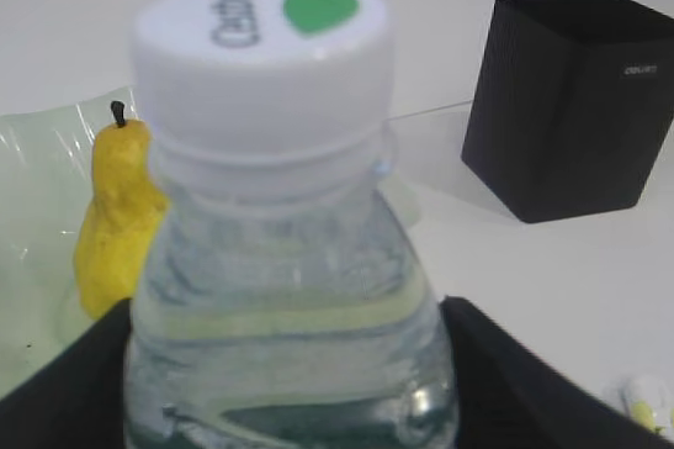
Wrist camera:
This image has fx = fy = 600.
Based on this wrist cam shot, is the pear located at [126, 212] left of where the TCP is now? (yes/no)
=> yes
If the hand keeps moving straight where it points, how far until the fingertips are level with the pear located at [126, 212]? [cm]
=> Approx. 10.5 centimetres.
